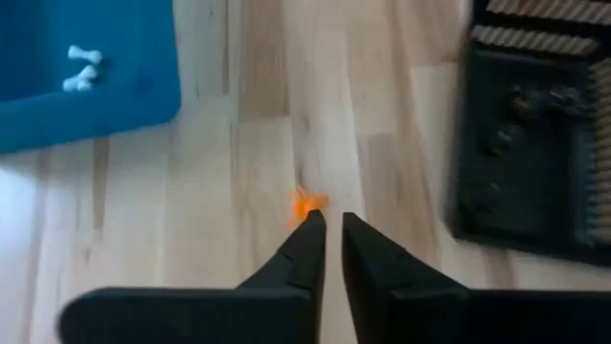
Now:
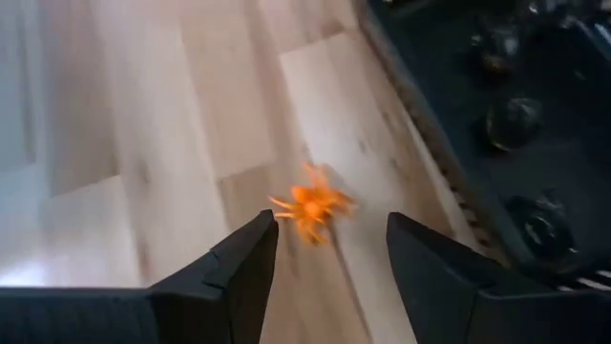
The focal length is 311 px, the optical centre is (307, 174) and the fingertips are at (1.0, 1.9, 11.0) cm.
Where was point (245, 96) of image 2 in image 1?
[383, 89]
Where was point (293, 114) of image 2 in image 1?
[414, 110]
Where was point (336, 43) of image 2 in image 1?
[449, 69]
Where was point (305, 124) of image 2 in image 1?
[421, 120]
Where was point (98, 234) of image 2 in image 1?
[270, 152]
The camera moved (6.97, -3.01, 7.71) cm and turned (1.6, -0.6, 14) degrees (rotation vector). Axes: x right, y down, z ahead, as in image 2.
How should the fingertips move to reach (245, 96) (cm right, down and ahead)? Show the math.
Same point in image 1: (383, 89)
Lens distortion: small
Corrected for the turn = (383, 89) rotated by (-1.6, 0.6, -14) degrees = (364, 82)
Parallax in x = 364 - 245 = 119 px
Pixels from centre = 364 - 307 = 57 px
Depth = (focal length * move right - pixels from centre * move ahead) / parallax = (311 * 6.97 - 57 * 7.71) / 119 = (2167.67 - 439.47) / 119 = 1728.2 / 119 = 14.5 cm
Right of the camera = (x - centre x) * depth / focal length = (245 - 307) * 14.5 / 311 = -2.9 cm
Down from the camera = (y - centre y) * depth / focal length = (96 - 174) * 14.5 / 311 = -3.6 cm
Offset = (right, down, depth) - fingertips = (-2.9, -3.6, 14.5) - (1.0, 1.9, 11.0) = (-3.9, -5.5, 3.5) cm
Between the fingers? no
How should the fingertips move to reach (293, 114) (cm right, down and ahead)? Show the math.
Same point in image 1: (414, 110)
Lens distortion: small
Corrected for the turn = (414, 110) rotated by (-1.6, 0.6, -14) degrees = (399, 94)
Parallax in x = 399 - 293 = 106 px
Pixels from centre = 399 - 307 = 92 px
Depth = (focal length * move right - pixels from centre * move ahead) / parallax = (311 * 6.97 - 92 * 7.71) / 106 = (2167.67 - 709.32) / 106 = 1458.35 / 106 = 13.8 cm
Right of the camera = (x - centre x) * depth / focal length = (293 - 307) * 13.8 / 311 = -0.6 cm
Down from the camera = (y - centre y) * depth / focal length = (114 - 174) * 13.8 / 311 = -2.7 cm
Offset = (right, down, depth) - fingertips = (-0.6, -2.7, 13.8) - (1.0, 1.9, 11.0) = (-1.6, -4.6, 2.8) cm
Between the fingers? no
